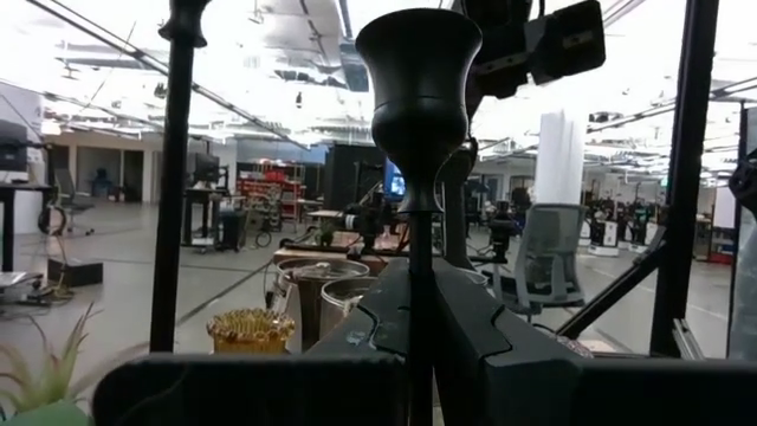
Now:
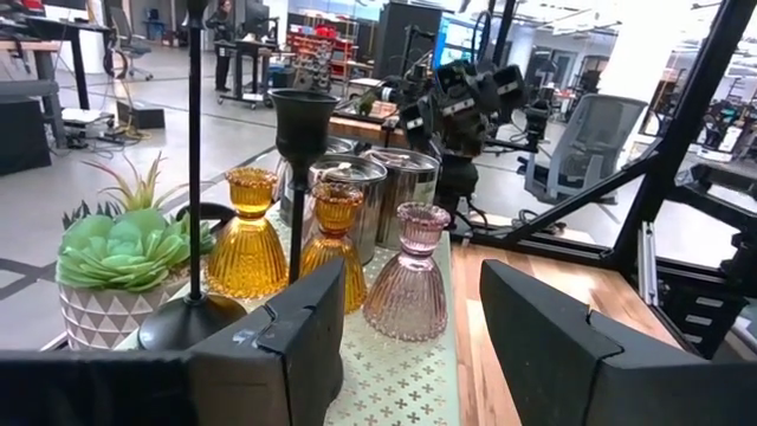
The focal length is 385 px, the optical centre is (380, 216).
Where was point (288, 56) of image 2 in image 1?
[238, 199]
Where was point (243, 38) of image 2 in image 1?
[193, 186]
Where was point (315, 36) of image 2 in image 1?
[264, 180]
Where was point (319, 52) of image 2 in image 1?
[269, 194]
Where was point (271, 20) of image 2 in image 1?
[221, 168]
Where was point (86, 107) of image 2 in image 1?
[10, 269]
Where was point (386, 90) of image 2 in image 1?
[349, 217]
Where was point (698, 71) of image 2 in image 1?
[679, 160]
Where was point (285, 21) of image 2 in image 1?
[234, 169]
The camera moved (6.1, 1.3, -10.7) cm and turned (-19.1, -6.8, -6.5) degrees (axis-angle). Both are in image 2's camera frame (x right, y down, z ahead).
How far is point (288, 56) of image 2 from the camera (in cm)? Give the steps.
Match in image 1: (238, 199)
Lens distortion: small
Corrected for the turn = (238, 199) rotated by (19.1, 6.8, 6.5) degrees = (290, 52)
Disparity in y = 52 - 56 = -4 px, too small to triangulate
Estimated depth: about 550.0 cm
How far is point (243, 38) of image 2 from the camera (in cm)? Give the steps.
Match in image 1: (193, 186)
Lens distortion: small
Corrected for the turn = (193, 186) rotated by (19.1, 6.8, 6.5) degrees = (245, 33)
Disparity in y = 33 - 38 = -5 px, too small to triangulate
Estimated depth: about 532.7 cm
